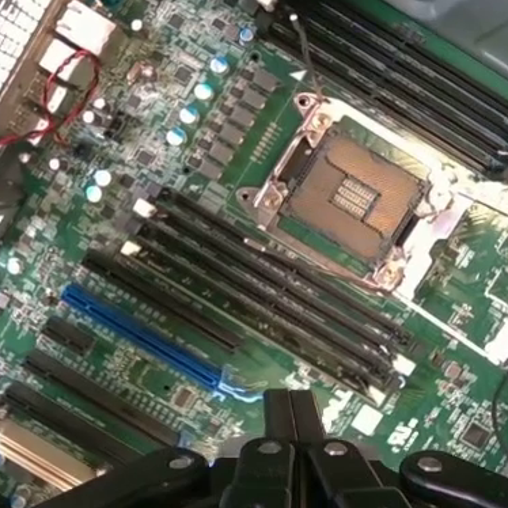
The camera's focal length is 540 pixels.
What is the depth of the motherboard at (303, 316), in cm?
27.9
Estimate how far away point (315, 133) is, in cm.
26.8
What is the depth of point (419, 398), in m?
0.276
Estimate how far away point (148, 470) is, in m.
0.096
